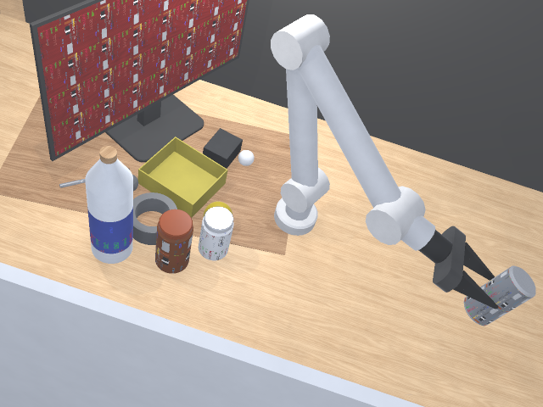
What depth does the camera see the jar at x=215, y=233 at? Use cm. 130 cm from the camera.
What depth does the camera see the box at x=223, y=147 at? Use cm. 153 cm from the camera.
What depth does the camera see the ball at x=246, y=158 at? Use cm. 153 cm from the camera.
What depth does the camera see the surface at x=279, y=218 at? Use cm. 145 cm from the camera.
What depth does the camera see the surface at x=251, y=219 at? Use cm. 147 cm from the camera.
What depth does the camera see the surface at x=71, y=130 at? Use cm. 135 cm from the camera.
